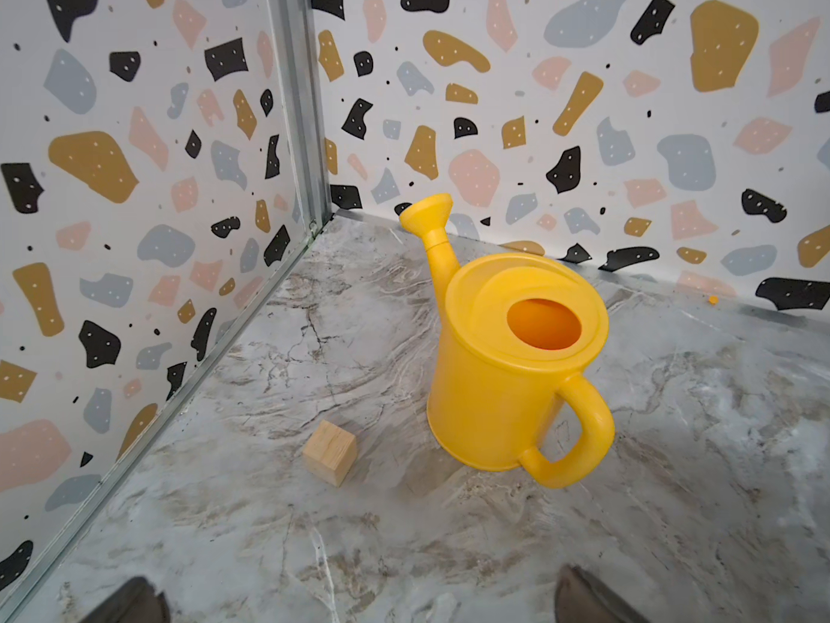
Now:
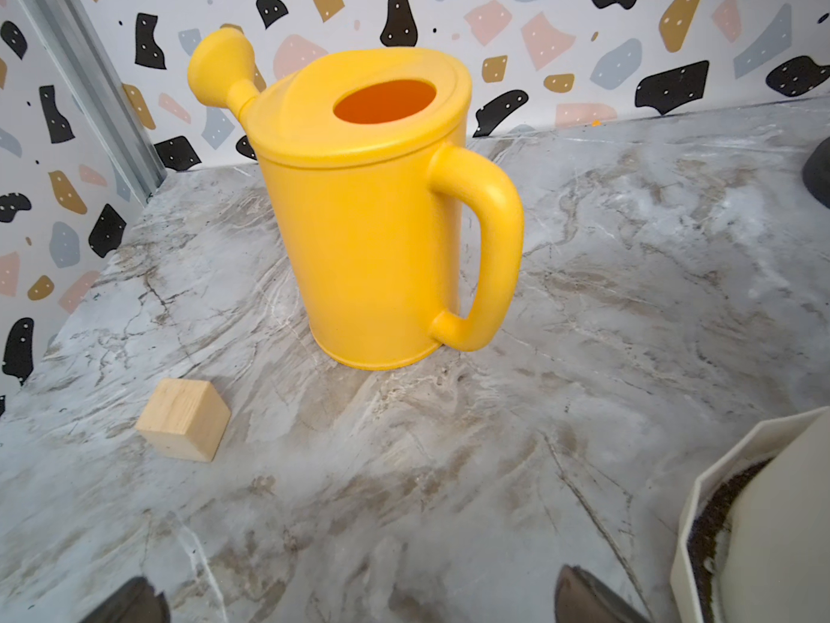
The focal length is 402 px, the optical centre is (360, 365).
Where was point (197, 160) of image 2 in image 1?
[359, 206]
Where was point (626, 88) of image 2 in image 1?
[752, 279]
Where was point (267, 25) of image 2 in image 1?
[456, 136]
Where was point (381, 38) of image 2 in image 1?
[547, 174]
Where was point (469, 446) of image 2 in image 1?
[521, 553]
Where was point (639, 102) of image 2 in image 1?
[760, 293]
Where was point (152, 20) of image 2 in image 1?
[367, 105]
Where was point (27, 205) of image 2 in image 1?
[238, 225]
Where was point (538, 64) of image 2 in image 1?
[677, 236]
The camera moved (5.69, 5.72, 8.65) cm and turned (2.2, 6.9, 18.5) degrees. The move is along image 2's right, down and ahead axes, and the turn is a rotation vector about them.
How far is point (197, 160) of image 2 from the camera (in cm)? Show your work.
Same point in image 1: (359, 206)
Lens distortion: small, but non-square pixels can throw off triangulation
Depth by eye ≈ 43.5 cm
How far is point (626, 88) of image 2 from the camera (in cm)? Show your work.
Same point in image 1: (752, 279)
Lens distortion: small, but non-square pixels can throw off triangulation
Depth by eye ≈ 35.9 cm
